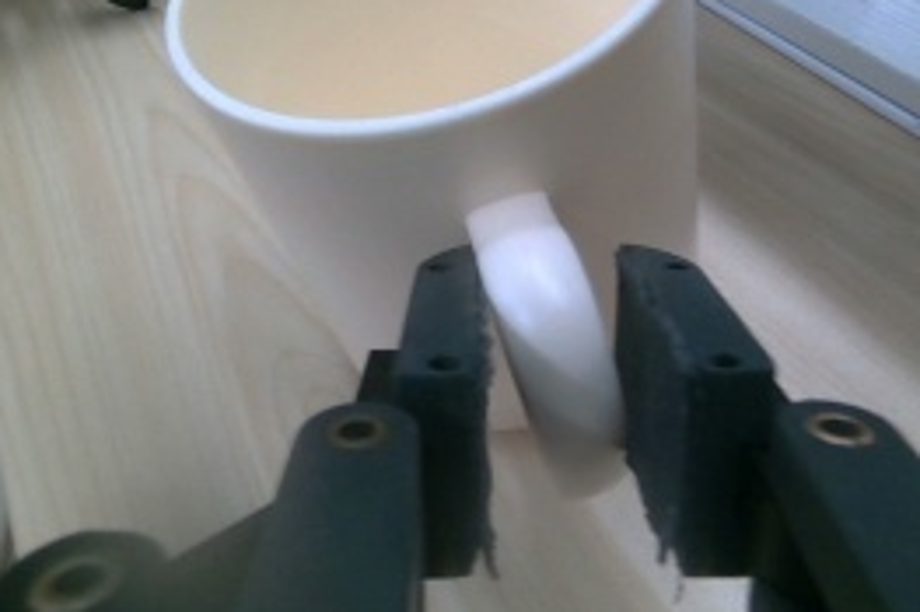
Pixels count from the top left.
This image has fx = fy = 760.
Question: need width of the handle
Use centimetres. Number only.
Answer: 1.1

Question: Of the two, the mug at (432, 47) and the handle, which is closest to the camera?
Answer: handle

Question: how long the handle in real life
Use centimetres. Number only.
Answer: 3.8

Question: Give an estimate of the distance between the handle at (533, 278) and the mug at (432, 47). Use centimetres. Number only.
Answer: 11.3

